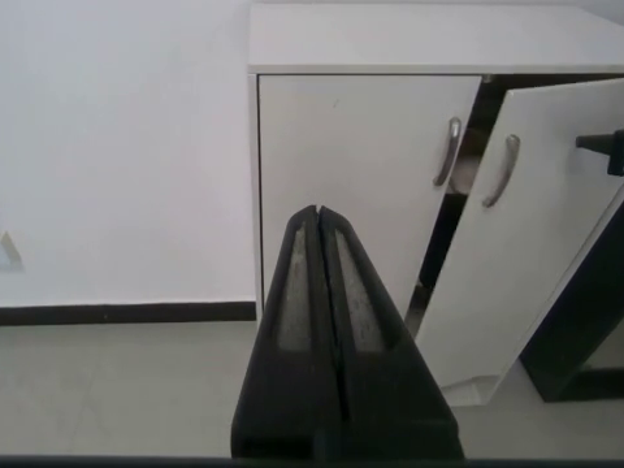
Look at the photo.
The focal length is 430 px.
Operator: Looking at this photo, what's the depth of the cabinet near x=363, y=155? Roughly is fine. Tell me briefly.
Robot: Approximately 458 mm.
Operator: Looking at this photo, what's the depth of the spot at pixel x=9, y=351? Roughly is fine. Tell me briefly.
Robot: Approximately 888 mm.
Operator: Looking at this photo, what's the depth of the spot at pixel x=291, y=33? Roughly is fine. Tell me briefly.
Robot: Approximately 459 mm.
